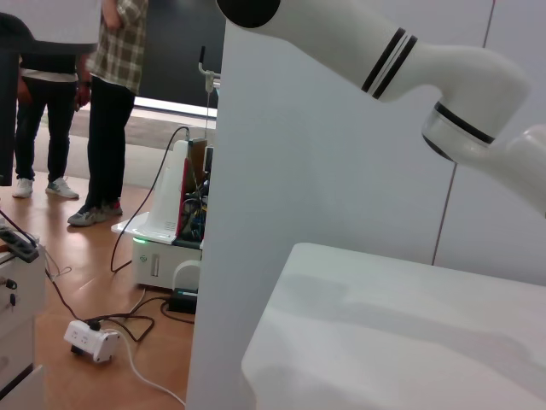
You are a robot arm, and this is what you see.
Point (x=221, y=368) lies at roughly 92 centimetres from the camera.
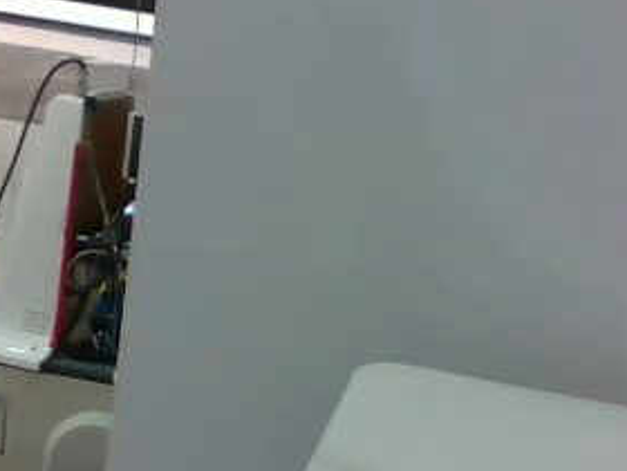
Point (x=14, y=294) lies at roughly 213 centimetres from the camera.
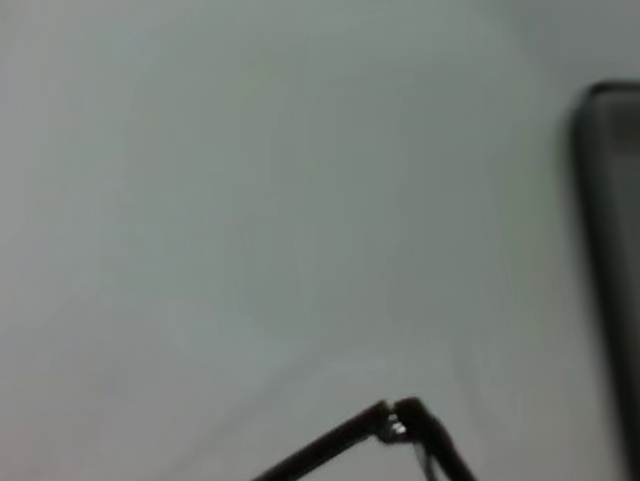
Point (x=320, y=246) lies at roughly 27 centimetres from the camera.
